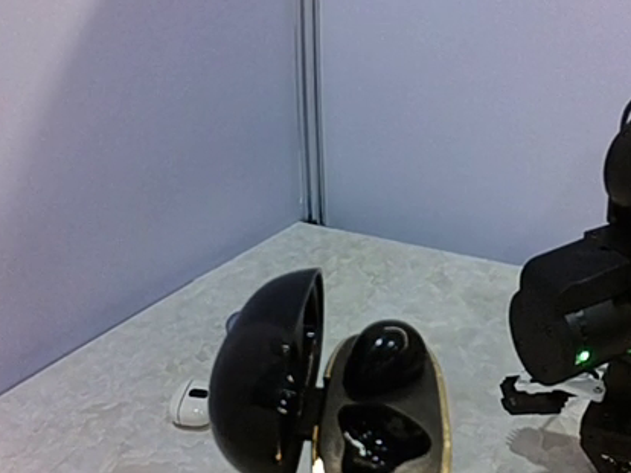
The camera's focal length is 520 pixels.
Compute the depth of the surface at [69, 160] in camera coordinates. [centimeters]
54.9 centimeters
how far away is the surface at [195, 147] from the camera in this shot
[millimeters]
712 millimeters
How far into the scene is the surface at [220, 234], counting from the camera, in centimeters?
78.5 centimeters
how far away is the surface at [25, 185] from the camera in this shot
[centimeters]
50.8 centimeters
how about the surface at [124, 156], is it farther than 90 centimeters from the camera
no
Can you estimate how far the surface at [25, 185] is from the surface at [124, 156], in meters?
0.139 meters
